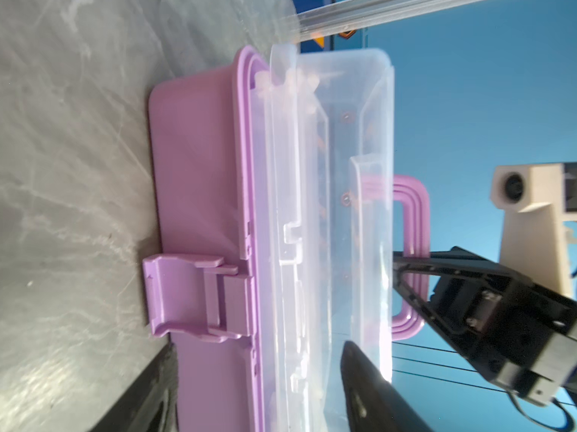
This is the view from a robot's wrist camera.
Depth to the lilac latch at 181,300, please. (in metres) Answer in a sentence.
From where the picture was taken, the lilac latch at 181,300 is about 0.149 m away.
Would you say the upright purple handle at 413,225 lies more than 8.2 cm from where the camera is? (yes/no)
yes
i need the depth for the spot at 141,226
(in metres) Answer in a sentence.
The estimated depth of the spot at 141,226 from the camera is 0.149 m.
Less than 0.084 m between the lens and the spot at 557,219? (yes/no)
no
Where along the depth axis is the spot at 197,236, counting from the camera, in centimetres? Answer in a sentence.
Along the camera's viewing axis, the spot at 197,236 is 14.8 cm out.
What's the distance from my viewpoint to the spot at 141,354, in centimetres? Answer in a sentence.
The spot at 141,354 sits 15.1 cm from the camera.
